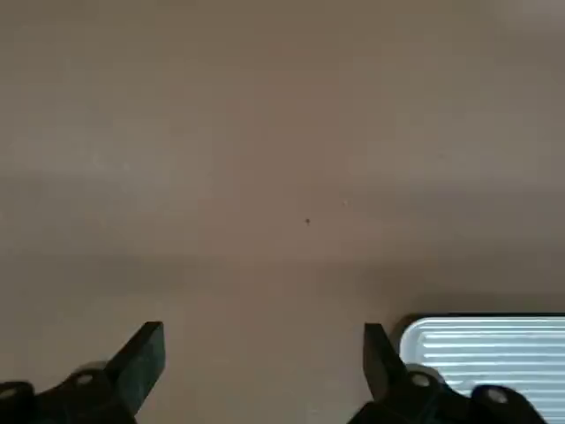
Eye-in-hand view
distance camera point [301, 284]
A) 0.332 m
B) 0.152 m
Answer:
A
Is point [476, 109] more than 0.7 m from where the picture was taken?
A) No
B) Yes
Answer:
A
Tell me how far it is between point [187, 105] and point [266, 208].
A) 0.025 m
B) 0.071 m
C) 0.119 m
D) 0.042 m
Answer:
C
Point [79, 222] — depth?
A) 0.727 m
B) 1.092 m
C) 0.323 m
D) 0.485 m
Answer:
C
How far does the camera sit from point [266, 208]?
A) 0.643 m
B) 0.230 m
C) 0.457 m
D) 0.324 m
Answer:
D
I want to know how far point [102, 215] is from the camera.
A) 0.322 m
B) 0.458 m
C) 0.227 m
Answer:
A
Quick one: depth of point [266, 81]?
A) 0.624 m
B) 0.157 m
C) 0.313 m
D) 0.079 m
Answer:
C
